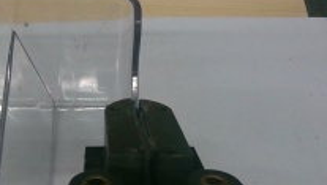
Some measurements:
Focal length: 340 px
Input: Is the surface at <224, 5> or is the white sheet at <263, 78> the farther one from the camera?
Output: surface at <224, 5>
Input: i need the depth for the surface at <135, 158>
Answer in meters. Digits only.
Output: 0.08
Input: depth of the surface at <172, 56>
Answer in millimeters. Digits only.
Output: 215
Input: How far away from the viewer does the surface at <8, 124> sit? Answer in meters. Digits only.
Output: 0.19
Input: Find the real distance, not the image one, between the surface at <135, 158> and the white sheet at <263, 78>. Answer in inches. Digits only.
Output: 6
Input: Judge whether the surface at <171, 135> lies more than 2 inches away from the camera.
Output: yes
